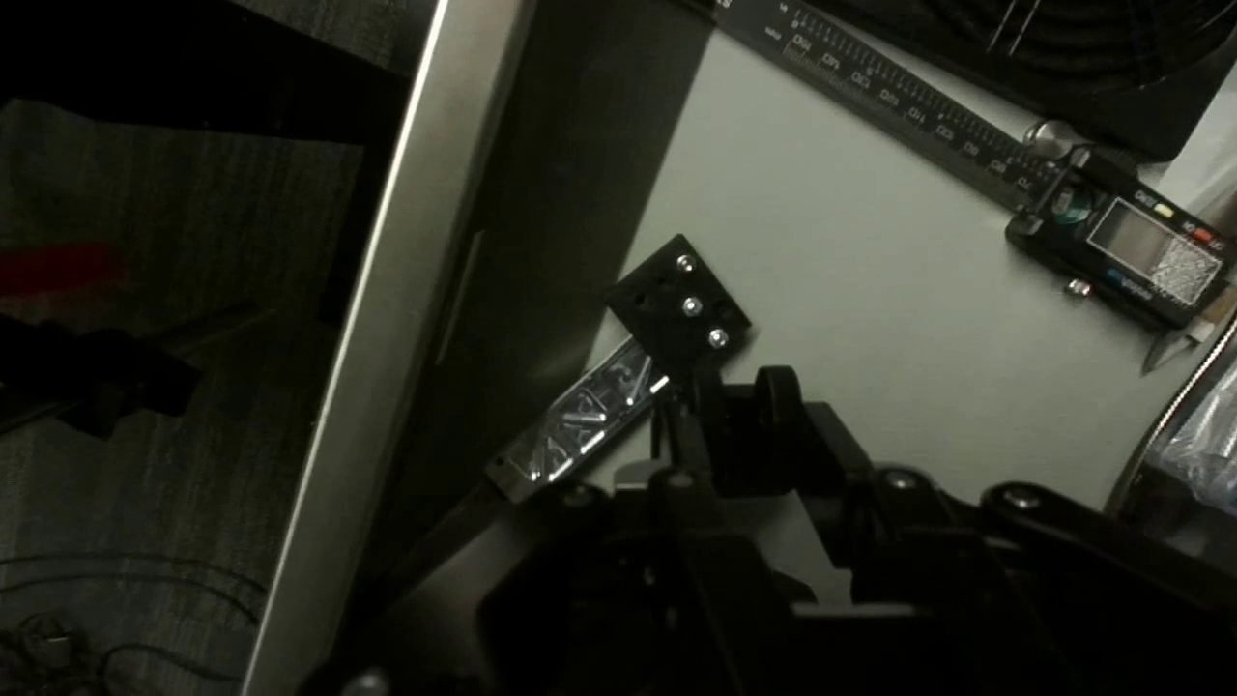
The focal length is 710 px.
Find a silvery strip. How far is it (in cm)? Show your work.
Location: (580, 420)
Endpoints: (503, 493), (651, 360)
Size in pixels = √((651 − 503)² + (493 − 360)²) = 199 px
Physical size ≈ 6.3 cm
Distance = focal length × physical size / size in pixels = 710 × 6.3 / 199 = 22.5 cm
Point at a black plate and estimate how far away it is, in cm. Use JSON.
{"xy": [676, 299], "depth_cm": 21.1}
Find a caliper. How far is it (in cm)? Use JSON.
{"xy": [1072, 213], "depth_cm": 20.9}
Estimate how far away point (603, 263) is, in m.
0.219
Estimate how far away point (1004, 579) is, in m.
0.093
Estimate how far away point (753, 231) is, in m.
0.218
